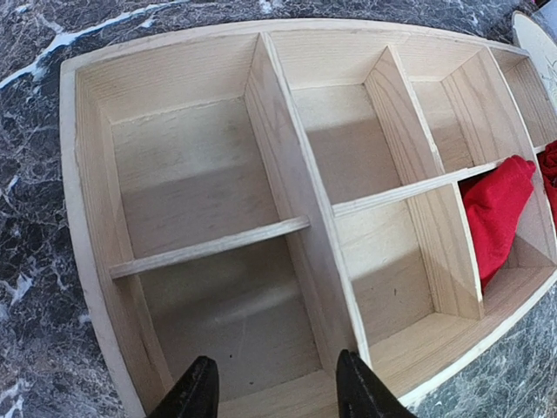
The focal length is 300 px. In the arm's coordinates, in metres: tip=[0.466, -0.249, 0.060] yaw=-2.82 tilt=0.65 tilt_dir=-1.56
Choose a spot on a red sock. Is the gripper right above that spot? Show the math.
Red sock: at (496, 200)
Where the gripper would land: (255, 339)
Gap right in the image ≈ 0.126 m
Gap up in the image ≈ 0.063 m
Image right, in the arm's axes = (cos(yaw), sin(yaw)) = (cos(-2.82), sin(-2.82)) = (-0.949, -0.316)
Image up, in the arm's axes = (-sin(yaw), cos(yaw)) = (0.316, -0.949)
Move = gap right × image right + gap up × image up = 0.126 × (-0.949, -0.316) + 0.063 × (0.316, -0.949) = (-0.100, -0.100) m
New position = tip + move = (0.466, -0.249) + (-0.100, -0.100) = (0.366, -0.349) m
Length of the move = √((-0.100)² + (-0.100)²) = 0.141 m
Lined up (within 0.02 m)? 0.141 ≥ 0.02, so no
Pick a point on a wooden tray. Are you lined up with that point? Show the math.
Wooden tray: at (264, 171)
Where the gripper would land: (255, 339)
Gap right in the image ≈ 0.004 m
Gap up in the image ≈ 0.080 m
Image right, in the arm's axes = (cos(yaw), sin(yaw)) = (cos(-2.82), sin(-2.82)) = (-0.949, -0.316)
Image up, in the arm's axes = (-sin(yaw), cos(yaw)) = (0.316, -0.949)
Move = gap right × image right + gap up × image up = 0.004 × (-0.949, -0.316) + 0.080 × (0.316, -0.949) = (0.021, -0.077) m
New position = tip + move = (0.466, -0.249) + (0.021, -0.077) = (0.487, -0.326) m
Length of the move = √(0.021² + (-0.077)²) = 0.080 m
Lined up (within 0.02 m)? 0.080 ≥ 0.02, so no
